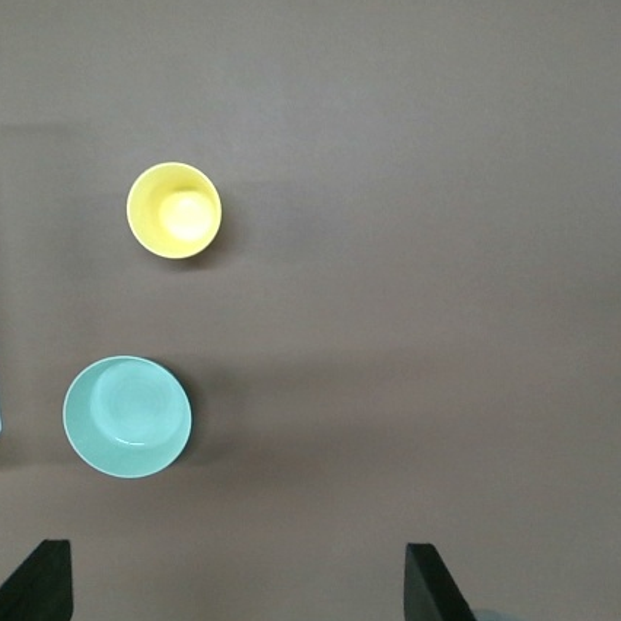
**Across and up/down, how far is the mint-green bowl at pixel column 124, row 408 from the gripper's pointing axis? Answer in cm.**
left: 15; down: 5

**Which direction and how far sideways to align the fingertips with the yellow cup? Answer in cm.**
left: 9

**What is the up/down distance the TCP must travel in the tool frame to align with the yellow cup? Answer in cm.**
up: 16

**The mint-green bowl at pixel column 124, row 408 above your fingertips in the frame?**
yes

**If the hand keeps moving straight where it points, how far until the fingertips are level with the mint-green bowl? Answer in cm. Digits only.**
41

